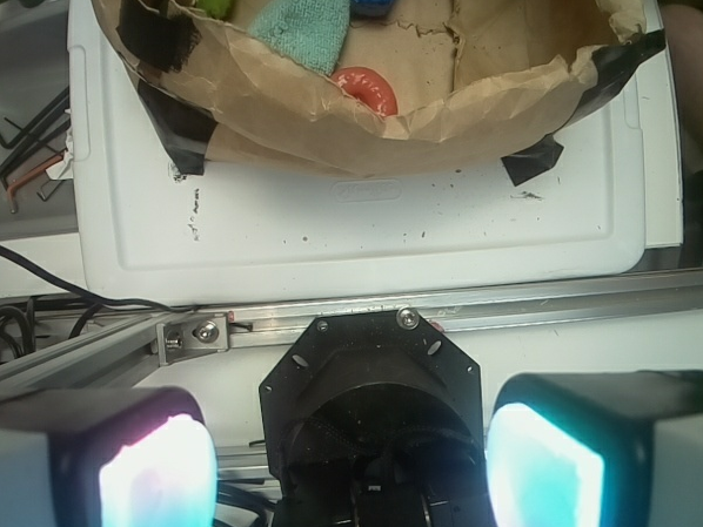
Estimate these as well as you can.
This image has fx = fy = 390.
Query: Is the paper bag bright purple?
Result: No, the paper bag is brown.
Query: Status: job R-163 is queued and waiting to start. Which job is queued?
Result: R-163
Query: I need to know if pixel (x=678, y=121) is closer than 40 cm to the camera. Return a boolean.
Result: true
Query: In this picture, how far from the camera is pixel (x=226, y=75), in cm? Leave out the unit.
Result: 14.8
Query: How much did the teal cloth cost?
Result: I can't tell the cloth's price from a photo.
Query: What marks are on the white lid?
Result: Small dark scuffs and specks
